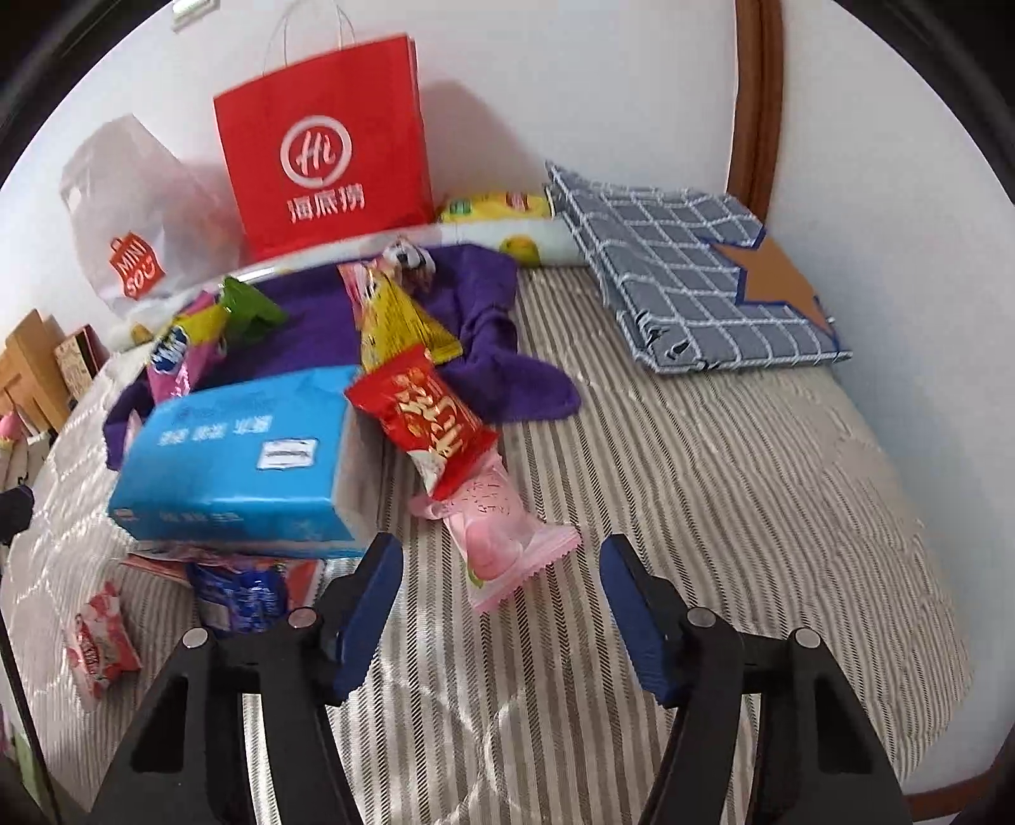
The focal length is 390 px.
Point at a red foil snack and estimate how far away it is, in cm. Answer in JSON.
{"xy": [403, 393], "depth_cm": 17.8}
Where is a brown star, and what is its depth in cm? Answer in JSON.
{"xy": [769, 279], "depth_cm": 31.0}
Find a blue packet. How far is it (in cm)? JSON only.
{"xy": [248, 600], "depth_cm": 13.0}
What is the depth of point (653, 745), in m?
0.113
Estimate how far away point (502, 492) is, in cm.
17.8
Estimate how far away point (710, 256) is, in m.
0.334
